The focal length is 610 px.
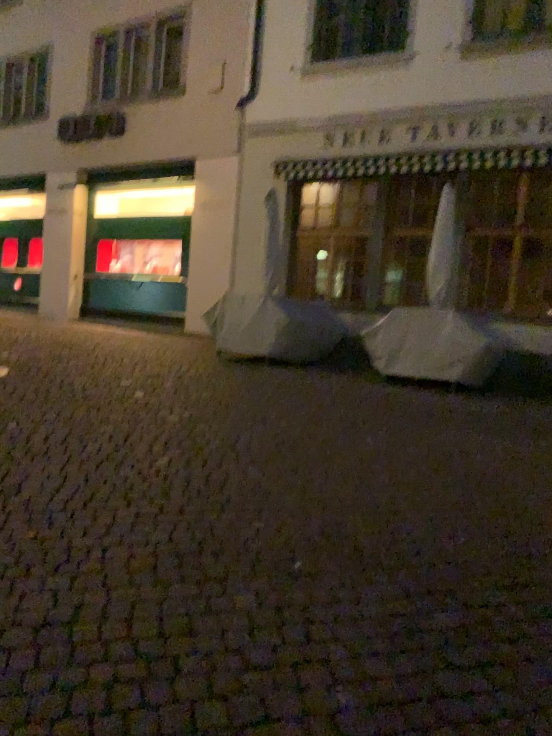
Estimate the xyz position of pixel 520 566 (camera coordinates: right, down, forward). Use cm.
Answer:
(111, 93, 277)

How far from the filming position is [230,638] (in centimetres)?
215

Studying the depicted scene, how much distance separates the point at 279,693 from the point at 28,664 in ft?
2.56

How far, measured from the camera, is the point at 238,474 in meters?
3.61

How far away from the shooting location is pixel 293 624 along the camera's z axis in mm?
2264

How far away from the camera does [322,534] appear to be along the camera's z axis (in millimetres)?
3025

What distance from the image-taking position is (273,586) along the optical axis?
2.52 m

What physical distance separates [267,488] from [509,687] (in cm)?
174

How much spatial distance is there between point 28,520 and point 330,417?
7.75ft

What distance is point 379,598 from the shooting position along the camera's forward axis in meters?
2.49

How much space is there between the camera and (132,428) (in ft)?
14.5

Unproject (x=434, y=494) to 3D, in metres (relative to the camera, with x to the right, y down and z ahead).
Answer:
(0.92, 0.78, 3.56)

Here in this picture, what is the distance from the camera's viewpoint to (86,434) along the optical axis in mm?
4289

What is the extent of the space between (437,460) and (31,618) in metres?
2.69

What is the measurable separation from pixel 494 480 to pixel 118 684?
8.90 ft

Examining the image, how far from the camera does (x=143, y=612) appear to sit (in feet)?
7.38

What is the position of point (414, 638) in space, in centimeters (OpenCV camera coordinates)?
(50, 100, 221)
